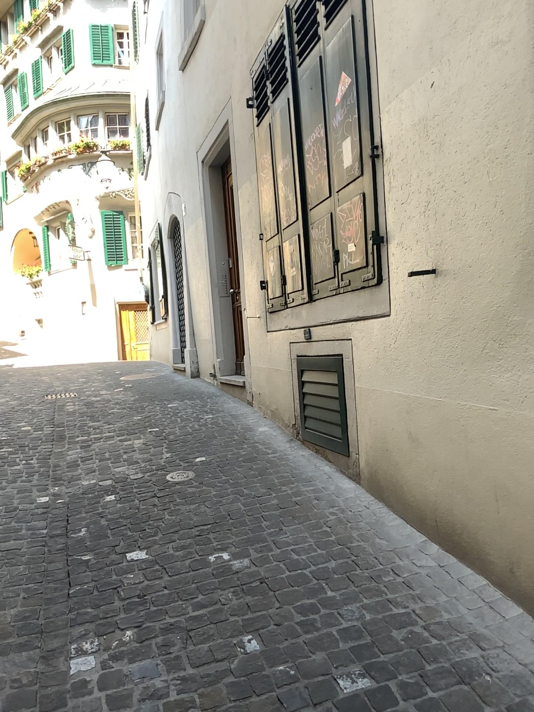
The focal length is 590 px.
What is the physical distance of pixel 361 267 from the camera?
3.27m

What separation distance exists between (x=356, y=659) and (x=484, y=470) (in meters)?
0.87

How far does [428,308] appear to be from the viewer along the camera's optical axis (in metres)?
2.63

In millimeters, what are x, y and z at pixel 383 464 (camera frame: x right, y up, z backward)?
(623, -595, -3195)

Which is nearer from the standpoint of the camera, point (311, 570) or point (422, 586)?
point (422, 586)

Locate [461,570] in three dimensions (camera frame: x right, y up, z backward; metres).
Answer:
(0.82, -0.91, -2.51)

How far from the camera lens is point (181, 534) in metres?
3.05

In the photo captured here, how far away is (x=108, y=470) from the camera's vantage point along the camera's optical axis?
4.14 metres

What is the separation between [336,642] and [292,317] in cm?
269

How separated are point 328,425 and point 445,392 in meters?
1.49

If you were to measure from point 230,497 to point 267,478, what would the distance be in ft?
1.19

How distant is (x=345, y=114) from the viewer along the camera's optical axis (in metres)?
3.31

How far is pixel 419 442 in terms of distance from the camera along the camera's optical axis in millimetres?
2803

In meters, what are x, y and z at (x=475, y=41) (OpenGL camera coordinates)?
(0.75, 1.13, -2.16)

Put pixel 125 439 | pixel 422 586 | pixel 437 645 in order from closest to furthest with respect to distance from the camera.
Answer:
pixel 437 645 < pixel 422 586 < pixel 125 439

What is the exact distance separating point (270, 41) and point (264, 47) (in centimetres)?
12

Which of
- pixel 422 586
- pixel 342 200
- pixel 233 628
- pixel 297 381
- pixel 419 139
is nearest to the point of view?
pixel 233 628

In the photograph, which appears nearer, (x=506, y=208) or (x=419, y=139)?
(x=506, y=208)

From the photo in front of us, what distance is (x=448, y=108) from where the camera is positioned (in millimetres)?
2346

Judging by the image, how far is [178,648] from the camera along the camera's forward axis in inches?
83.9

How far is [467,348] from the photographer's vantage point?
7.82 ft

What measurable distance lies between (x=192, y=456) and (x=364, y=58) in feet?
9.25

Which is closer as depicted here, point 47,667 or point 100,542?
point 47,667
